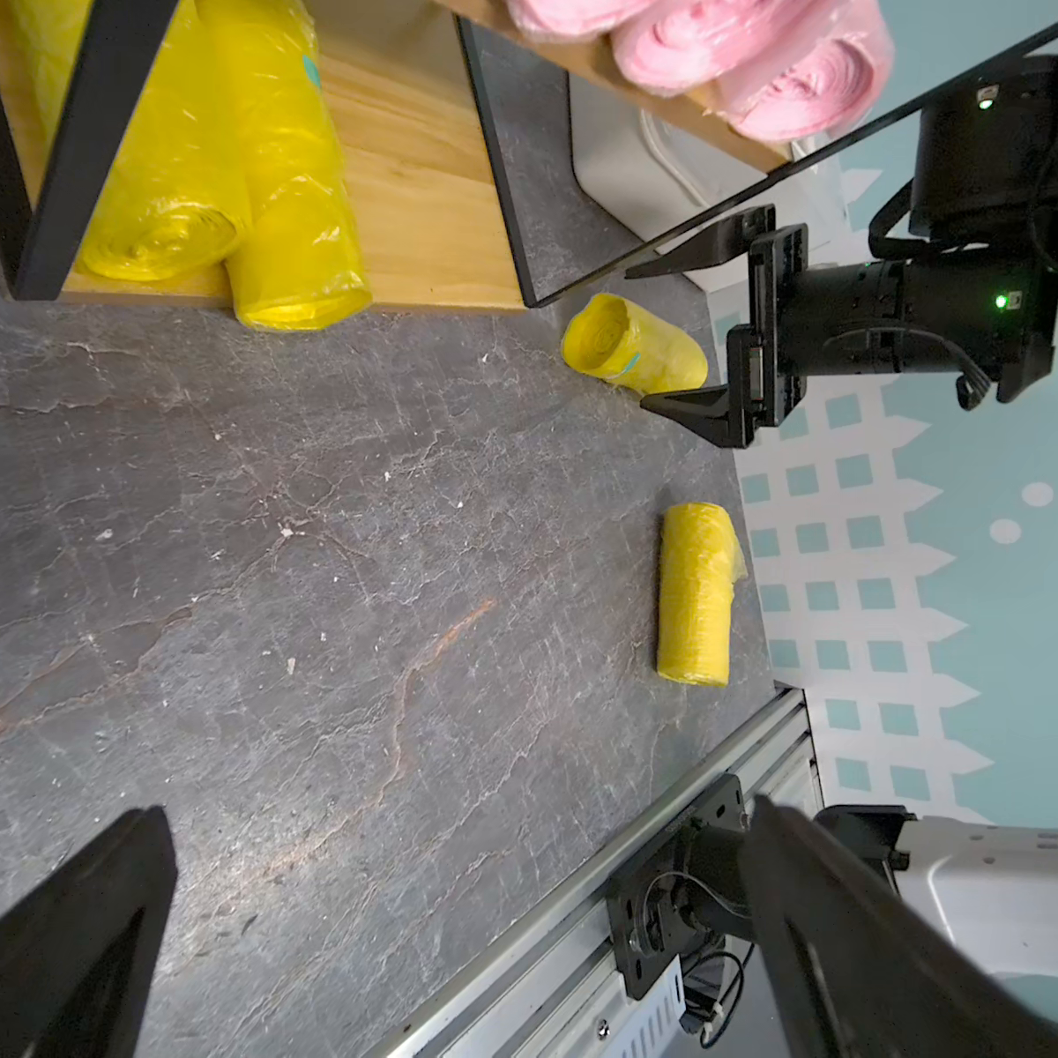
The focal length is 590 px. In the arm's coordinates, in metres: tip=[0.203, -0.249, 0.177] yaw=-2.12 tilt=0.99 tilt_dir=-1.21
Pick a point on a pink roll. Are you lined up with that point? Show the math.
Pink roll: pixel (685, 41)
Spot straight below the gripper: (139, 755)
Offset right in the picture ≈ 0.062 m
Offset up in the picture ≈ 0.182 m
Picture right, in the arm's axes = (cos(yaw), sin(yaw)) = (cos(-2.12), sin(-2.12)) = (-0.522, -0.853)
Picture up, in the arm's axes = (-sin(yaw), cos(yaw)) = (0.853, -0.522)
Move = offset right × picture right + offset up × picture up = 0.062 × (-0.522, -0.853) + 0.182 × (0.853, -0.522) = (0.123, -0.148) m
New position = tip + move = (0.203, -0.249) + (0.123, -0.148) = (0.326, -0.397) m
Distance to move = √(0.123² + (-0.148)²) = 0.192 m
Lined up (within 0.02 m)? 0.192 ≥ 0.02, so no
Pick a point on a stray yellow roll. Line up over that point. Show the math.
Stray yellow roll: pixel (703, 563)
Spot straight below the gripper: (139, 755)
Offset right in the picture ≈ 0.363 m
Offset up in the picture ≈ 0.100 m
Picture right, in the arm's axes = (cos(yaw), sin(yaw)) = (cos(-2.12), sin(-2.12)) = (-0.522, -0.853)
Picture up, in the arm's axes = (-sin(yaw), cos(yaw)) = (0.853, -0.522)
Move = offset right × picture right + offset up × picture up = 0.363 × (-0.522, -0.853) + 0.100 × (0.853, -0.522) = (-0.104, -0.362) m
New position = tip + move = (0.203, -0.249) + (-0.104, -0.362) = (0.099, -0.611) m
Distance to move = √((-0.104)² + (-0.362)²) = 0.377 m
Lined up before moving (within 0.02 m)? 0.377 ≥ 0.02, so no
